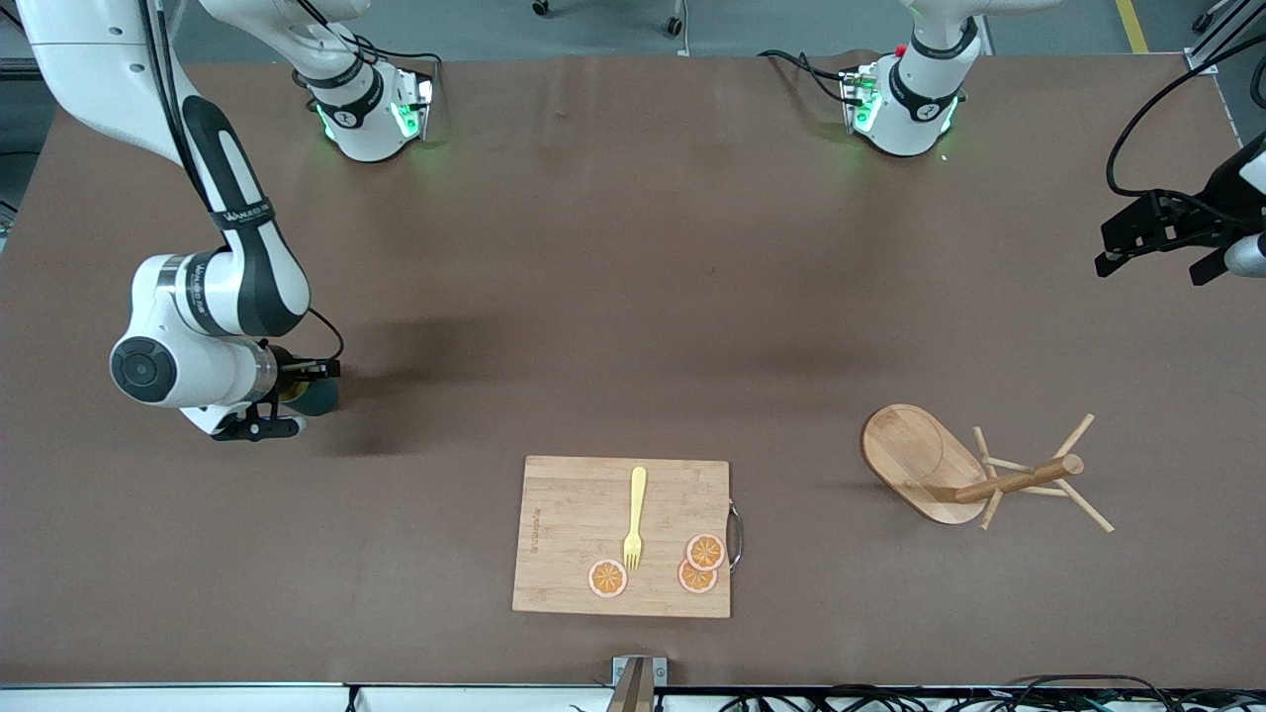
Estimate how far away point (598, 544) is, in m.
1.012
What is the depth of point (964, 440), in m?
1.066
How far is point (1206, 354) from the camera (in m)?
1.117
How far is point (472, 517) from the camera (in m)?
1.045
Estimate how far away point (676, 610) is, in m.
0.978
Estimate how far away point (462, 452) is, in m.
1.087
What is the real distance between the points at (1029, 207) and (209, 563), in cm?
155.5
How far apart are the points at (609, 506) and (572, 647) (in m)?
0.212
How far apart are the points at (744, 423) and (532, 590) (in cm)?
43.1
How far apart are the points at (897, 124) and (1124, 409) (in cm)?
63.3
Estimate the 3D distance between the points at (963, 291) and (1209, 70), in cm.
77.4
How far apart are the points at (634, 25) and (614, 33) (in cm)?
8.6
